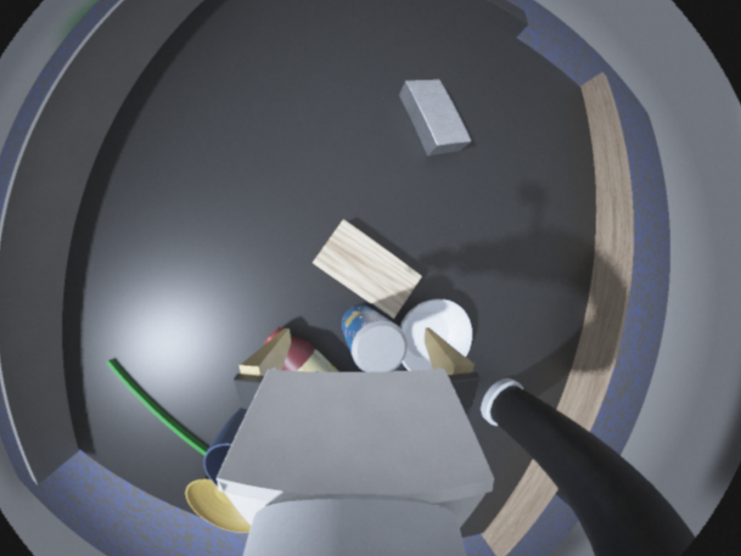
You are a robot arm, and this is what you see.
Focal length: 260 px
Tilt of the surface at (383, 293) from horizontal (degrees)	0°
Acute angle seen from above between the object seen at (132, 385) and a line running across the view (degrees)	40°
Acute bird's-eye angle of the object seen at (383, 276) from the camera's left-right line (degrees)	35°
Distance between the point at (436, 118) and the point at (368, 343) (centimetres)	34.0 centimeters
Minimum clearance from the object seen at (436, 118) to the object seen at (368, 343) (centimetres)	25.4 centimeters
